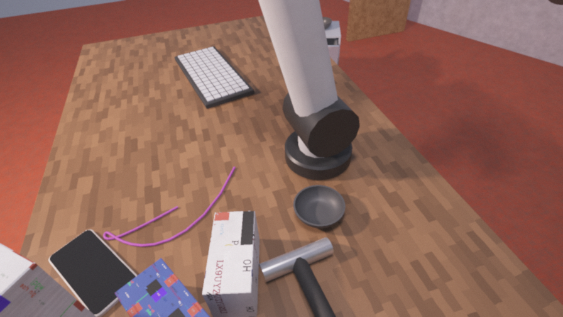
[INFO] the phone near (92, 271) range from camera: 0.493 meters
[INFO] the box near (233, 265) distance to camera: 0.416 meters
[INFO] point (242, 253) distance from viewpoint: 0.428 meters
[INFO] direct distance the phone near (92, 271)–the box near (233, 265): 0.241 meters
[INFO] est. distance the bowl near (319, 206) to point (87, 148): 0.526 meters
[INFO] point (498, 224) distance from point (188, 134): 1.487 meters
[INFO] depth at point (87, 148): 0.715 meters
